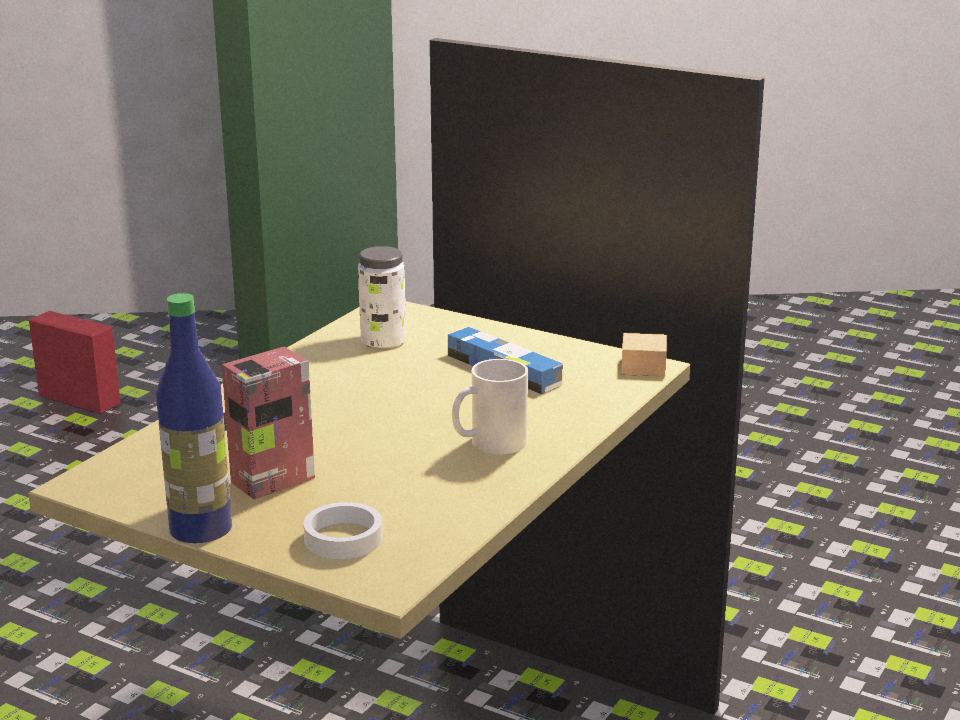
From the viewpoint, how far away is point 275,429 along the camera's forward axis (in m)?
1.894

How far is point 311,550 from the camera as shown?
179.1cm

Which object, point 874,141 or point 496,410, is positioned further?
point 874,141

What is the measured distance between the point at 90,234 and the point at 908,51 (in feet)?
8.046

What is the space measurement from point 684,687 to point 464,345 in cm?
87.5

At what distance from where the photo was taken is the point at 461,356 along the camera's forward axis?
2.298 m

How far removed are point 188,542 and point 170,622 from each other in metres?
1.281

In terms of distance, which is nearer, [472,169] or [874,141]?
[472,169]

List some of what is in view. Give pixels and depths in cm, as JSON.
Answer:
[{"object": "bottle", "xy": [192, 434], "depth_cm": 175.3}]

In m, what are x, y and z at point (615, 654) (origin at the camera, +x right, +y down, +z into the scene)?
(0.253, 0.549, 2.815)

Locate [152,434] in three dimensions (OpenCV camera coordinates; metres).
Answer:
(-0.451, 0.103, 2.078)

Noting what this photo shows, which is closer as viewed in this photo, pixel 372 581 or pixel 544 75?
pixel 372 581

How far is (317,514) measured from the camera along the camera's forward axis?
5.998 ft

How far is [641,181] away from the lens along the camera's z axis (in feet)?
7.999

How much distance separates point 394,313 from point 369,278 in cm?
6.9

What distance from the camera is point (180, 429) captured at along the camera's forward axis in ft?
5.741

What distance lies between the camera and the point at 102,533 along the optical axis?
1881 mm

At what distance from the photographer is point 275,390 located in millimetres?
1874
